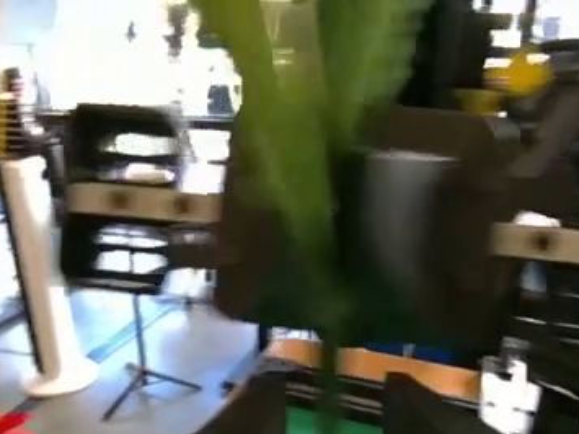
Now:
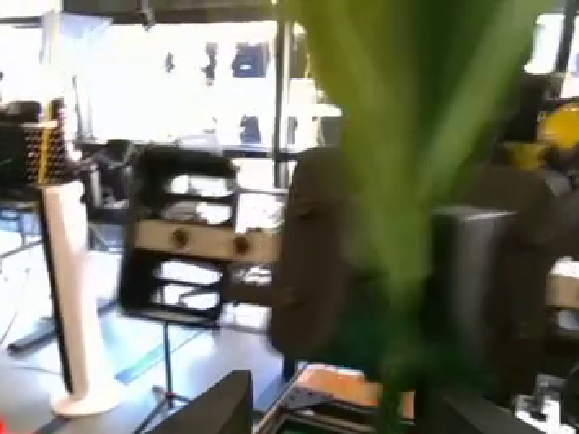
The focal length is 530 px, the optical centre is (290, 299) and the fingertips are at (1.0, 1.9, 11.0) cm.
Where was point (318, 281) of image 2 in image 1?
[259, 239]
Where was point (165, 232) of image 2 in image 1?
[101, 194]
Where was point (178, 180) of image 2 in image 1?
[116, 139]
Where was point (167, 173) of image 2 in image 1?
[103, 132]
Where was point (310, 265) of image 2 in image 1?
[249, 222]
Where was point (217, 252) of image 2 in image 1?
[156, 212]
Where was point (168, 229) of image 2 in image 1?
[104, 190]
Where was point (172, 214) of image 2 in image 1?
[109, 176]
